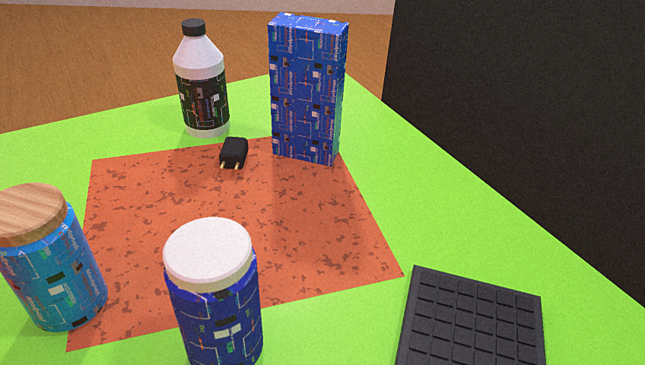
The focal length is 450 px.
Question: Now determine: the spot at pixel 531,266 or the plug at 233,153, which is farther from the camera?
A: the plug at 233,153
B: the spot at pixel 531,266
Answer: A

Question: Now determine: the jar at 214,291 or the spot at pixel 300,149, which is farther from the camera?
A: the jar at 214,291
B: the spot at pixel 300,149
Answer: B

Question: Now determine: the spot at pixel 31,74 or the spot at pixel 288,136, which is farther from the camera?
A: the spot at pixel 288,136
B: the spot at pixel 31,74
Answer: B

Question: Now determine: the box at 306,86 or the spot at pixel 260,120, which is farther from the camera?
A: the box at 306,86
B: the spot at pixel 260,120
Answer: B

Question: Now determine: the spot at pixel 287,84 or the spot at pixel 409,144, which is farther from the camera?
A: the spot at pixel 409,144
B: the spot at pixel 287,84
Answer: A

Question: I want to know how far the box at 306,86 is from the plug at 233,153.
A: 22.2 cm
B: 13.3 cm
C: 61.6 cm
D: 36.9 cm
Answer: B

